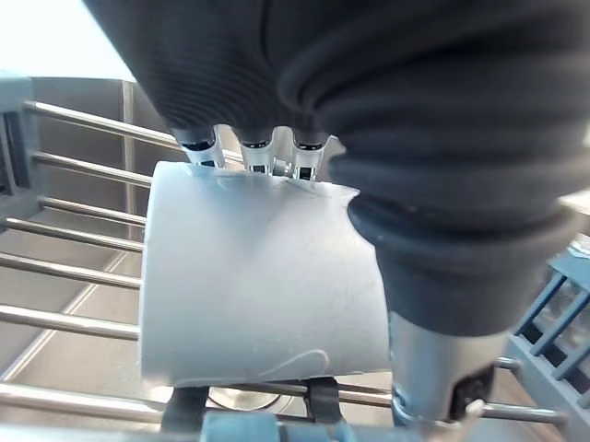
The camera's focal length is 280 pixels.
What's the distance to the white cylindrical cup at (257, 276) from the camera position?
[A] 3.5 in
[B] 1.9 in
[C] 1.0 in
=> [A] 3.5 in
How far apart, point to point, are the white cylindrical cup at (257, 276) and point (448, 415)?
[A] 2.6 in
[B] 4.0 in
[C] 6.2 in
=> [A] 2.6 in
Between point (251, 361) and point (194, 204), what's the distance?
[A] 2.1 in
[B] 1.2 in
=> [A] 2.1 in
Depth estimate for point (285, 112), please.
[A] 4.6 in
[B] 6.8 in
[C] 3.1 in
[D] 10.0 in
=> [C] 3.1 in
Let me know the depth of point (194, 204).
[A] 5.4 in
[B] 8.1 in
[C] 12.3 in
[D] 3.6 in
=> [D] 3.6 in
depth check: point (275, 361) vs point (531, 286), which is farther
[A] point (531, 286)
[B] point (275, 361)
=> [B] point (275, 361)
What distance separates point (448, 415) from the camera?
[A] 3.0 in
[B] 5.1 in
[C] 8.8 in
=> [A] 3.0 in
